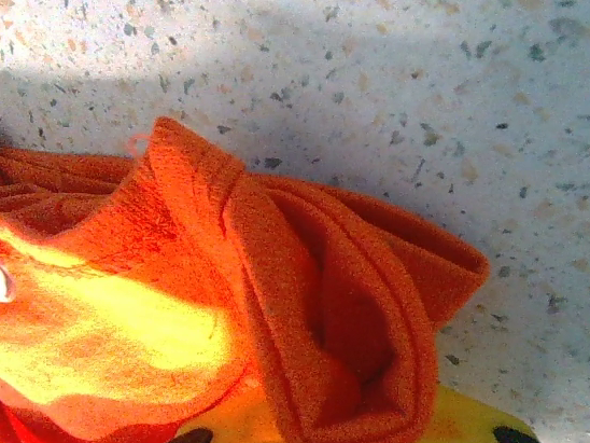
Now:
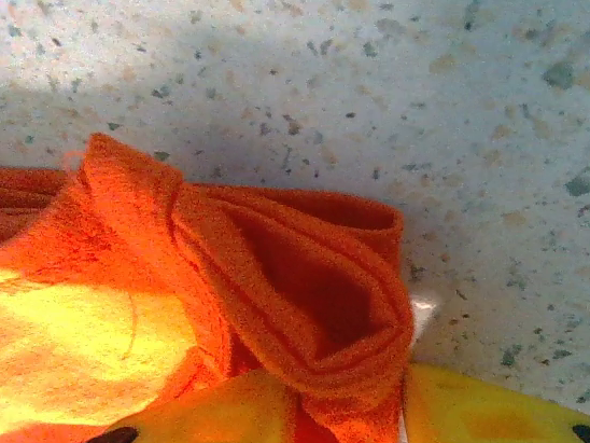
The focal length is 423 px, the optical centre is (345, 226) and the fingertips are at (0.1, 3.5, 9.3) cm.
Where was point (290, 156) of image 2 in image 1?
[422, 169]
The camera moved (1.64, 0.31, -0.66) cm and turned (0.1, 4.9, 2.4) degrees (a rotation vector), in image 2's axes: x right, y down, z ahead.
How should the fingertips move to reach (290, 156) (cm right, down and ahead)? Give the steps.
Match in image 1: (422, 169)
Lens distortion: small
With the camera's turn undone = (422, 169) rotated by (-0.1, -4.9, -2.4) degrees = (383, 168)
Shift in x = 383 − 290 = 93 px
Pixels from centre = 383 − 345 = 38 px
Depth = (focal length × move right − pixels from centre × move ahead) ÷ shift = (423 × 1.64 − 38 × (-0.66)) ÷ 93 = (693.72 − (-25.08)) ÷ 93 = 718.8 ÷ 93 = 7.7 cm
Right of the camera = (x − centre x) × depth ÷ focal length = (290 − 345) × 7.7 ÷ 423 = -1.0 cm
Down from the camera = (y − centre y) × depth ÷ focal length = (156 − 226) × 7.7 ÷ 423 = -1.3 cm
From the fingertips = (right, down, depth) − fingertips = (-1.0, -1.3, 7.7) − (0.1, 3.5, 9.3) = (-1.1, -4.8, -1.6) cm
Between the fingers? no
